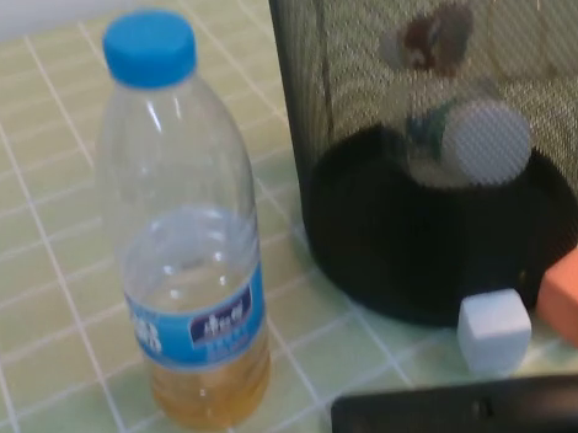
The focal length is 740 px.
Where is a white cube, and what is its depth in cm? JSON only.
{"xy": [494, 322], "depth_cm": 38.9}
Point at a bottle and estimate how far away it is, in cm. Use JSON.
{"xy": [175, 177], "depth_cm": 28.9}
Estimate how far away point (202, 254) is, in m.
0.310
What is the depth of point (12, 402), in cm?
40.8
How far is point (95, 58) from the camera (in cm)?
66.1
